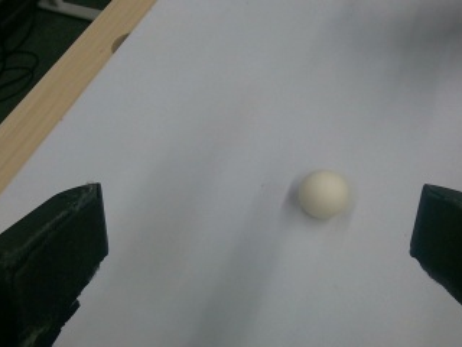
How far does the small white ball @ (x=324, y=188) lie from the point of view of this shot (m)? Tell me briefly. Along the camera's viewing axis, the small white ball @ (x=324, y=188) is 0.247 m out.
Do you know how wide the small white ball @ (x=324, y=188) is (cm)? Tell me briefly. To fit around the small white ball @ (x=324, y=188), the fingers should spread 3.9 cm.
